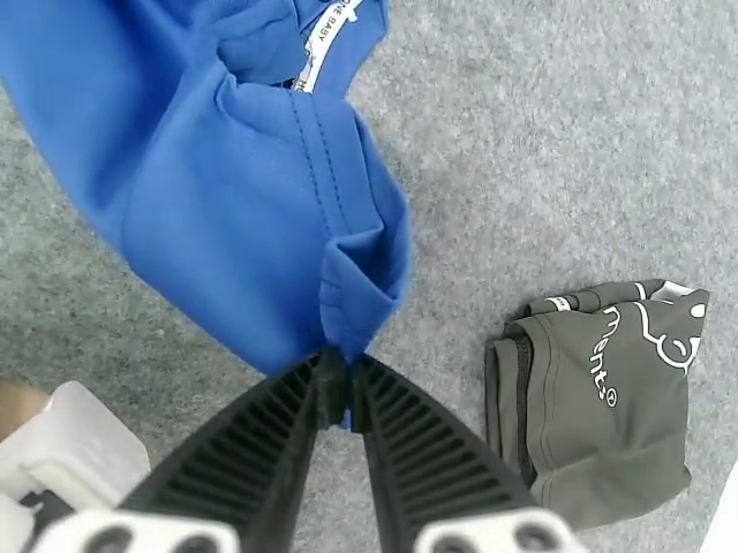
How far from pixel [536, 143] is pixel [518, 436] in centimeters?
16.7 cm

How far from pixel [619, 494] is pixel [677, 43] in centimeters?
29.6 cm

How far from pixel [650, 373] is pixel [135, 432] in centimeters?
31.1 cm

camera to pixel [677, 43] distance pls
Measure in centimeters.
34.7 cm

